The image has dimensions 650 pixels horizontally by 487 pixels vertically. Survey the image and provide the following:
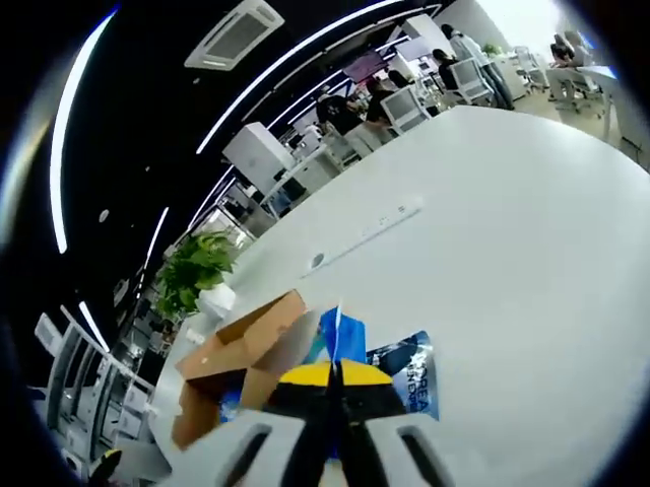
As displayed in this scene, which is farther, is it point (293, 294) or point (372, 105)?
point (372, 105)

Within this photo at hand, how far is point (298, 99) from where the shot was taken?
5065 millimetres

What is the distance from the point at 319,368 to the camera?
0.313ft

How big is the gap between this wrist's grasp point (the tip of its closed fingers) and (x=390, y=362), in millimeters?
105

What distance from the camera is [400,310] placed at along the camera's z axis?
24.5 centimetres

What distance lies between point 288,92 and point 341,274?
6.661 m

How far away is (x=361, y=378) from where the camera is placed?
0.087m

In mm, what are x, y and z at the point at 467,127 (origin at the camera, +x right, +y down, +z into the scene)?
(382, -385, 435)

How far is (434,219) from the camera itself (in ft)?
1.018

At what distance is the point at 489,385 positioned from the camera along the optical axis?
0.122 metres

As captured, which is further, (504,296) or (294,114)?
(294,114)

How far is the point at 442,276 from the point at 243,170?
617.5 centimetres

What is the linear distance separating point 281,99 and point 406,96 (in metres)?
4.792

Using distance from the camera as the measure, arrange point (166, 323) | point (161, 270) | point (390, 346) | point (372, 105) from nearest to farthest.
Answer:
point (390, 346) → point (161, 270) → point (372, 105) → point (166, 323)

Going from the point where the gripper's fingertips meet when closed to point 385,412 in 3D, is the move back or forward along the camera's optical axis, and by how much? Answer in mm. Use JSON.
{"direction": "back", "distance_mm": 68}

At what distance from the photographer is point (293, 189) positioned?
4600mm

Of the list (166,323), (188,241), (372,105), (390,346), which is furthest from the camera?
(166,323)

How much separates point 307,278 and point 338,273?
99mm

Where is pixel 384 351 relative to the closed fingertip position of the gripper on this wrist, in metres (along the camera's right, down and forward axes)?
(0.044, 0.045, 0.092)

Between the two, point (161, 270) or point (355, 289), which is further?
point (161, 270)

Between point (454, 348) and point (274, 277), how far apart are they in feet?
1.684

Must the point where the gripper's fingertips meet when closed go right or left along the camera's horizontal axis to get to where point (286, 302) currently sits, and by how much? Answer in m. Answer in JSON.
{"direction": "left", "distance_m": 0.083}

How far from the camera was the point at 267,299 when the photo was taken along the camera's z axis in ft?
1.720

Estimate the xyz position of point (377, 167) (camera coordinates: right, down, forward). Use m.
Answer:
(0.142, -0.310, 0.652)

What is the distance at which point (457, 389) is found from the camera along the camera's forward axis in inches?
5.51

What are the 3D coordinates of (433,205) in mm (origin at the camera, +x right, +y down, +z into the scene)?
(170, -97, 333)

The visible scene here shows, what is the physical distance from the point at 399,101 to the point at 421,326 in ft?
8.313
